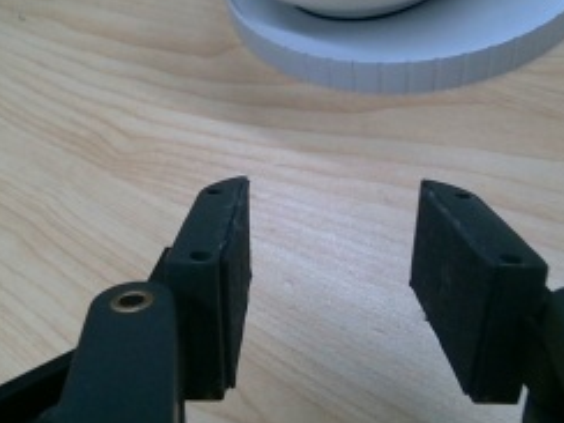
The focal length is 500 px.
Find the white ribbed disc and give the pixel.

(449, 35)

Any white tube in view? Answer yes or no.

No

